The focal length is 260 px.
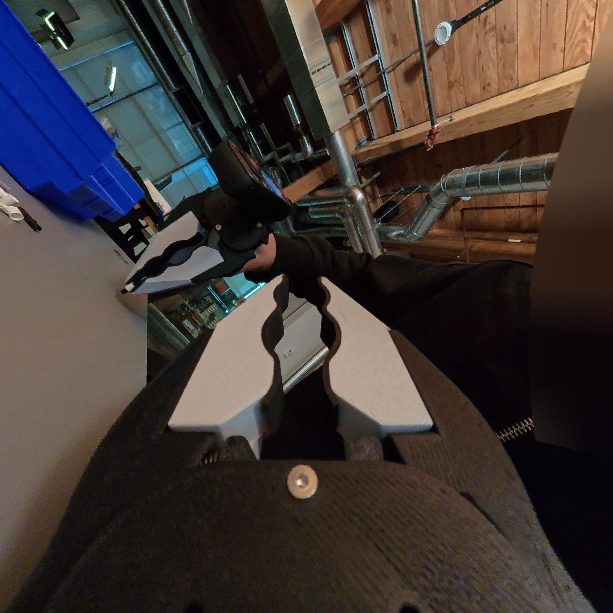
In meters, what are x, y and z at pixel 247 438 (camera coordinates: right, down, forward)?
(-0.016, 0.035, 0.069)

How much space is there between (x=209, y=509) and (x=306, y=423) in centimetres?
24.2

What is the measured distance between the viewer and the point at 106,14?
4398mm

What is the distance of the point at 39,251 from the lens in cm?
19.9

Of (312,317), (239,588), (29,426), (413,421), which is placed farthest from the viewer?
(312,317)

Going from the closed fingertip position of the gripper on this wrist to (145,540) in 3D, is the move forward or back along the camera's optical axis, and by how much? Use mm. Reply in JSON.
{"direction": "back", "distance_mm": 110}

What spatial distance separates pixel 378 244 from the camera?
285.5 cm

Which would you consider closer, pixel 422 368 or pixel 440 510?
pixel 440 510

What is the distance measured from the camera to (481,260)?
8.365ft

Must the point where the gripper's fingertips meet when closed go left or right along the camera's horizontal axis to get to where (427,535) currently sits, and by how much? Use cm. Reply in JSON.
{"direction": "right", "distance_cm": 2.0}

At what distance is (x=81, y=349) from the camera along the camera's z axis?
6.13 inches

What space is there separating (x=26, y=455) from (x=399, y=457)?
11.9 centimetres

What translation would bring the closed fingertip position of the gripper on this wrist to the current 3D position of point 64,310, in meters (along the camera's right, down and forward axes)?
(-0.160, 0.017, 0.018)

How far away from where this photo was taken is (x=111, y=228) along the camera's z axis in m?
1.302

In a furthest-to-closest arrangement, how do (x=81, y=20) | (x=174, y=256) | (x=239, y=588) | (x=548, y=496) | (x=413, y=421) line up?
(x=81, y=20) → (x=174, y=256) → (x=548, y=496) → (x=413, y=421) → (x=239, y=588)

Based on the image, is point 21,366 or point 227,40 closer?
point 21,366

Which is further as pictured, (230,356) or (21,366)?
(21,366)

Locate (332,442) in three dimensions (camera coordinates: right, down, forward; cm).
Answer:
(2.4, 12.8, 24.3)

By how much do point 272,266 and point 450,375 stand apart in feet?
0.809

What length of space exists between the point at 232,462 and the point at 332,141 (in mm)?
3046

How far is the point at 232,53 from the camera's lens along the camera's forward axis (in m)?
3.699

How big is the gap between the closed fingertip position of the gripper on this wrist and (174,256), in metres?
0.207

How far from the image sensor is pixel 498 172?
5.579 feet

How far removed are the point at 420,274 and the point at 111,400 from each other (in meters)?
0.390

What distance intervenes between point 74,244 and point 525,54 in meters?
2.874

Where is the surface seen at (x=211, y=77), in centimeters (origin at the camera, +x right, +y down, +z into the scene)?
(-142.8, -342.7, 385.3)

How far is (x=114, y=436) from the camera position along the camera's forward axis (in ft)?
0.202
